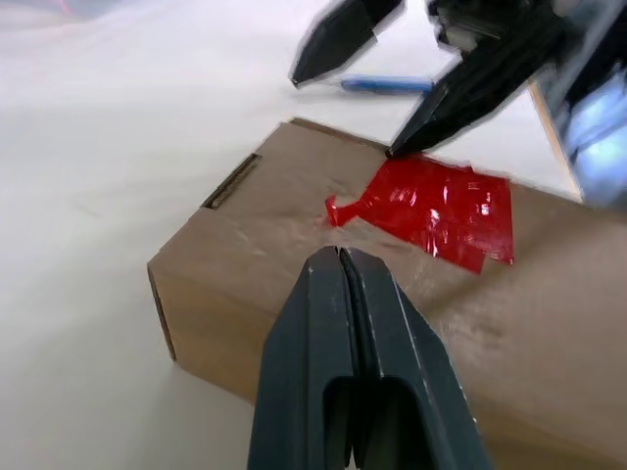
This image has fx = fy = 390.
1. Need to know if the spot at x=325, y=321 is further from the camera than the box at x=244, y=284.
No.
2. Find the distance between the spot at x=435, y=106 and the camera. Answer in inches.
5.9
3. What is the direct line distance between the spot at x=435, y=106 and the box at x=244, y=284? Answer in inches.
4.0
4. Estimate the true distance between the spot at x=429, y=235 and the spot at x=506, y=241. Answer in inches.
1.0
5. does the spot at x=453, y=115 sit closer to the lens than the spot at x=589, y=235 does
No.
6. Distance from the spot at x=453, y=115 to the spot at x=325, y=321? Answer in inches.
4.6
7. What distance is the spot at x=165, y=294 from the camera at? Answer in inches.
4.5
